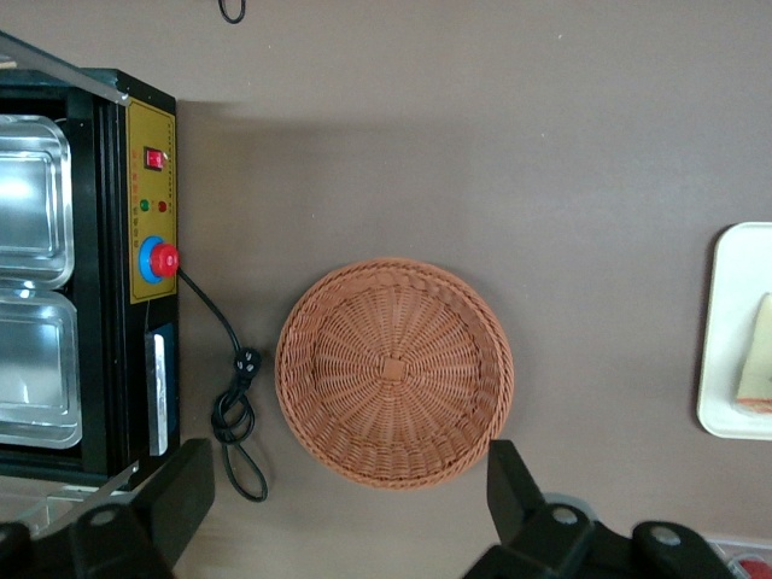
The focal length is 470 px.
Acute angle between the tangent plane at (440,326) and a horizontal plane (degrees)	2
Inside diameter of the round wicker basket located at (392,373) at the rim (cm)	27
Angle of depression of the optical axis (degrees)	80
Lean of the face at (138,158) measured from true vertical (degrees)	1
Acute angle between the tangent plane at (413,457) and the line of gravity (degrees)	43
